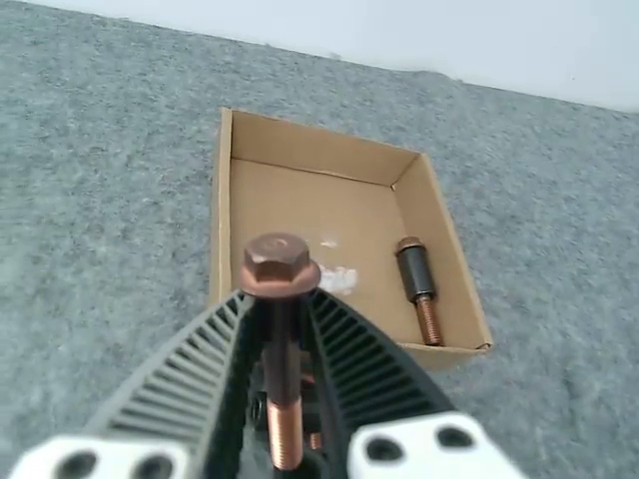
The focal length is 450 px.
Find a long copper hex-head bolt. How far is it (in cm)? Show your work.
Position in the image: (411, 253)
Edges: (407, 295), (435, 288)
Span in the image = √((435 - 407)² + (295 - 288)²) = 29 px
Real span ≈ 2.0 cm
Depth = focal length · real span / span in the image = 450 · 2.0 / 29 = 31.0 cm
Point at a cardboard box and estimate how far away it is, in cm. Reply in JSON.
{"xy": [342, 192], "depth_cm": 36.5}
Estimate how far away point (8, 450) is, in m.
0.190
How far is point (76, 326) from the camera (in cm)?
23.3
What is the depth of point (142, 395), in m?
0.086
